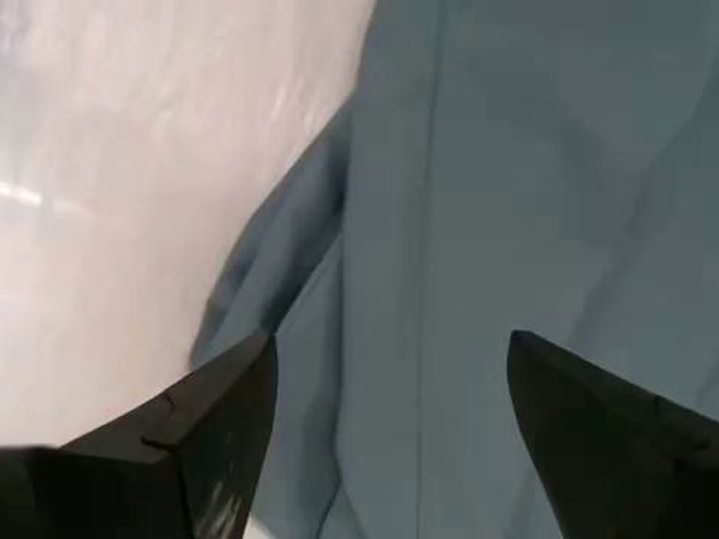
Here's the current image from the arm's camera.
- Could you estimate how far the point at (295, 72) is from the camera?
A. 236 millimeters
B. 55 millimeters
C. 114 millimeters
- A.
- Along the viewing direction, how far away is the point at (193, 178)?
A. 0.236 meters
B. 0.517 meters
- A.
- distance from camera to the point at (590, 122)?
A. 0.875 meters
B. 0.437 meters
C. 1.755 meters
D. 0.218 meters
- D.
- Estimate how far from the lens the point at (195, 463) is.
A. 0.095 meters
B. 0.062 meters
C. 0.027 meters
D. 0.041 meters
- B.
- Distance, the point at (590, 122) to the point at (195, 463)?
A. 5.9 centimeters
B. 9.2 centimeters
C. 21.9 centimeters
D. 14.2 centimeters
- C.
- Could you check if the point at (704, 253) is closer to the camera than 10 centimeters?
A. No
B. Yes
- A.
